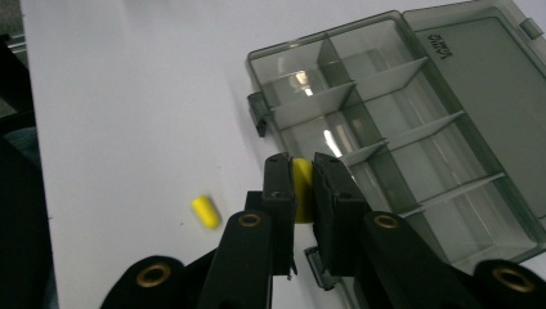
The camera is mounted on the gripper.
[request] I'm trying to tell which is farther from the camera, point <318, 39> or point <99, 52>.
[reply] Point <99, 52>.
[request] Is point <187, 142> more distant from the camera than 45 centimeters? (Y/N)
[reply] N.
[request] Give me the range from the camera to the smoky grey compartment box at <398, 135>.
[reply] 19.0 centimeters.
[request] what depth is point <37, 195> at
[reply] 25.7 centimeters.
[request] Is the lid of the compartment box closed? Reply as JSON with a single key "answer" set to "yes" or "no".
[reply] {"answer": "no"}
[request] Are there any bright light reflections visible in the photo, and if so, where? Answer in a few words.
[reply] Yes, inside the clear compartments
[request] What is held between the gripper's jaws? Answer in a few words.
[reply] A small yellow object
